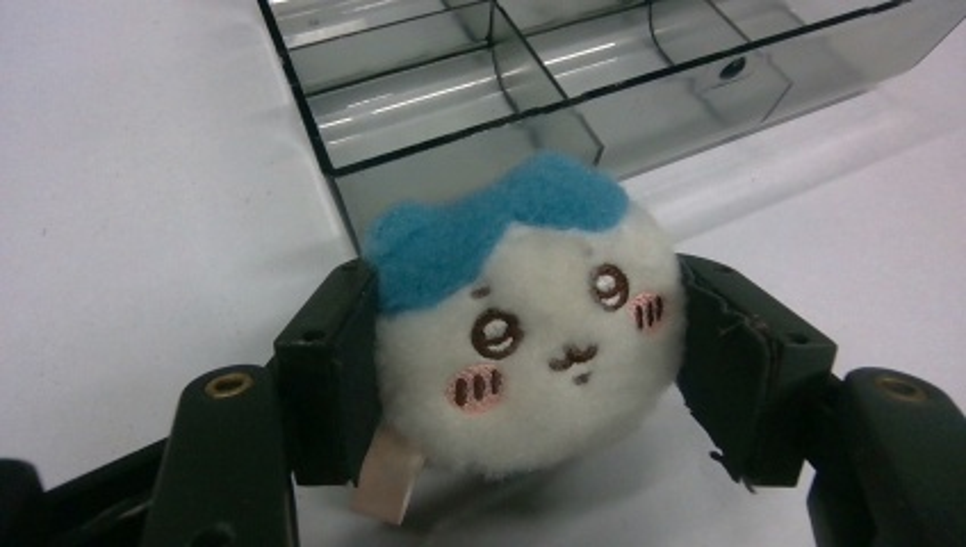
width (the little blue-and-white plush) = 5.2 cm.
